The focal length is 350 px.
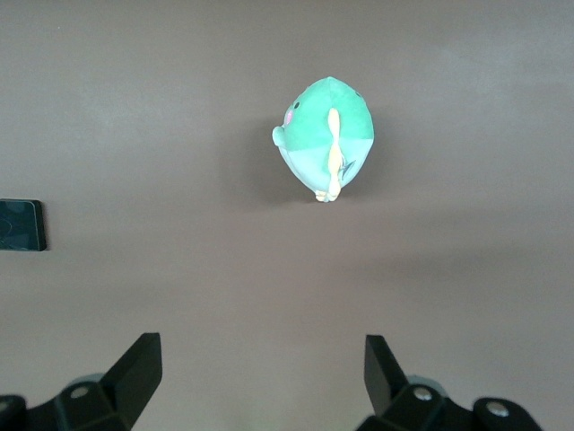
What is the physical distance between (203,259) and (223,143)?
0.637 ft

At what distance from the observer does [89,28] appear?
514 millimetres

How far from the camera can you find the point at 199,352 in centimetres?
61.5

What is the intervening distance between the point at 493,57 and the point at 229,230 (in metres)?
0.488

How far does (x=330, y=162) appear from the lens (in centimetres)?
37.2

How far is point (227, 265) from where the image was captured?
584 millimetres

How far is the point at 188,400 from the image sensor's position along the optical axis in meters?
0.634

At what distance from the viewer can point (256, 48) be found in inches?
20.44

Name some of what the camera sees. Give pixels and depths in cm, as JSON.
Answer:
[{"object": "plush", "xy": [327, 136], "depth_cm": 36.7}]

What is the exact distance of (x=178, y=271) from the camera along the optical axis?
23.08 inches

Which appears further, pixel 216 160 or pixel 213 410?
pixel 213 410

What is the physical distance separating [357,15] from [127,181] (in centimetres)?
43.7

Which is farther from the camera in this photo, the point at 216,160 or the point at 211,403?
the point at 211,403

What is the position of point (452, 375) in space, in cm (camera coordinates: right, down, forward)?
(29.4, 28.6, 62.0)

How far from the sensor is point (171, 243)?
1.893 feet

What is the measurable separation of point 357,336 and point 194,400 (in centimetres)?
32.3

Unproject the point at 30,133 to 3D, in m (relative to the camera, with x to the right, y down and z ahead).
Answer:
(-0.409, -0.132, 0.544)
